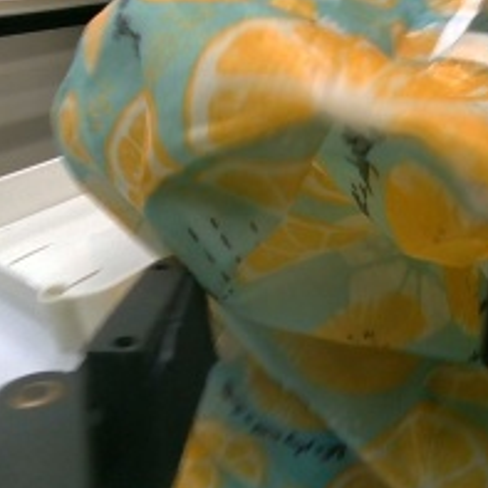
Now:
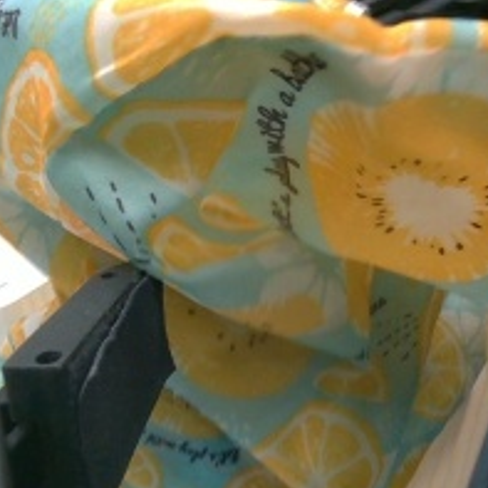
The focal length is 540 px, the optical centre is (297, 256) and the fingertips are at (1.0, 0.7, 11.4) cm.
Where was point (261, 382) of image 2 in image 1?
[372, 380]
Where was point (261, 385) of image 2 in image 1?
[372, 382]
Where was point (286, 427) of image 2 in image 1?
[396, 428]
